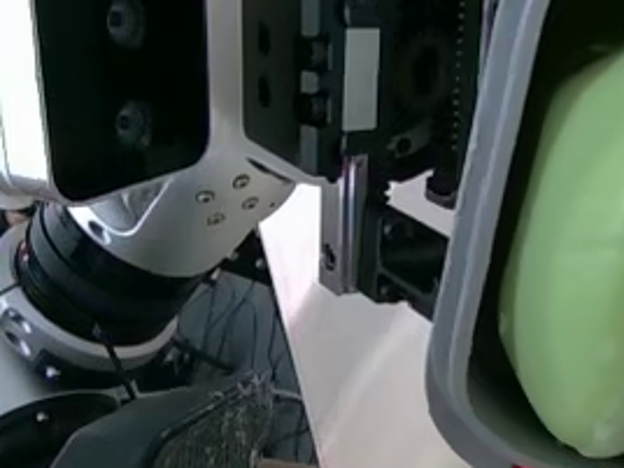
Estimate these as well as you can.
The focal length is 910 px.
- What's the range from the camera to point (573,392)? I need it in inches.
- About 3.4in.
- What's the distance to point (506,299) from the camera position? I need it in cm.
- That's 9.5cm.
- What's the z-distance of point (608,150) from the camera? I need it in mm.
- The depth is 82mm.
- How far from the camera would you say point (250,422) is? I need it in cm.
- Depth: 9.8cm.
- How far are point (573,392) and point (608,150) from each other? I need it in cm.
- It's about 2.4cm.
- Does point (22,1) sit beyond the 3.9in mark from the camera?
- Yes
